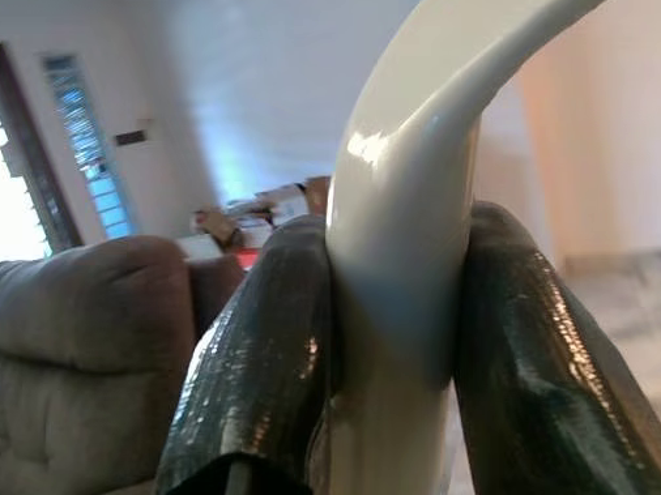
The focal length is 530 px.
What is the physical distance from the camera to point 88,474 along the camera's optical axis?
893 millimetres

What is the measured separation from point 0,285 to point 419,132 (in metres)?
1.262

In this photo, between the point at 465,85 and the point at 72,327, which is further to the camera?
the point at 72,327

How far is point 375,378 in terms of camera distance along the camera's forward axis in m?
0.081

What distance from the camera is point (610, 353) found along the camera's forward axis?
0.064 m

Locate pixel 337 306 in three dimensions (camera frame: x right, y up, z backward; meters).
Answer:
(0.001, -0.008, -0.077)

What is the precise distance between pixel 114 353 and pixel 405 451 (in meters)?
0.884

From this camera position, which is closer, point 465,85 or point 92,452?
point 465,85

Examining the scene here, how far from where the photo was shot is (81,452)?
904 millimetres

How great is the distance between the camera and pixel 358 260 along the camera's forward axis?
7.2 centimetres

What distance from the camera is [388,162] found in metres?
0.066

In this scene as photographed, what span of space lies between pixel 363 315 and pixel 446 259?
14 millimetres

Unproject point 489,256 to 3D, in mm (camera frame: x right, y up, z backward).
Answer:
(22, -1, -73)

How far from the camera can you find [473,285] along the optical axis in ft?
0.235

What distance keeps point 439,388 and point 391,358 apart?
12 mm

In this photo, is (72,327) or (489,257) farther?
(72,327)

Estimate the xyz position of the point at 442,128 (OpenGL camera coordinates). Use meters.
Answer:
(0.013, 0.014, -0.063)

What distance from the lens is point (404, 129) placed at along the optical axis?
0.064m

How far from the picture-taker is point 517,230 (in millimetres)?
83

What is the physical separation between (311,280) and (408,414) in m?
0.032
